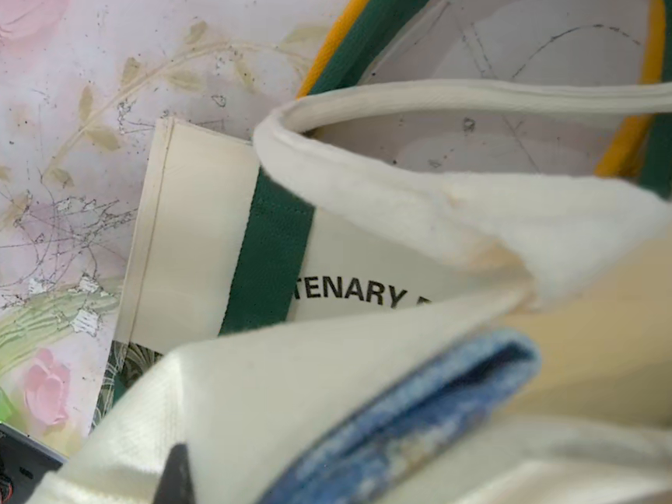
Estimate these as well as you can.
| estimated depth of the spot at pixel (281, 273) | 32.7 cm |
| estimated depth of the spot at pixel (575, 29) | 29.7 cm |
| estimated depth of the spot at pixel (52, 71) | 34.6 cm |
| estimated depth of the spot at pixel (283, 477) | 8.0 cm |
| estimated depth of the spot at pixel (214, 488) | 8.0 cm |
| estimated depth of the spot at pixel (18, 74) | 35.0 cm |
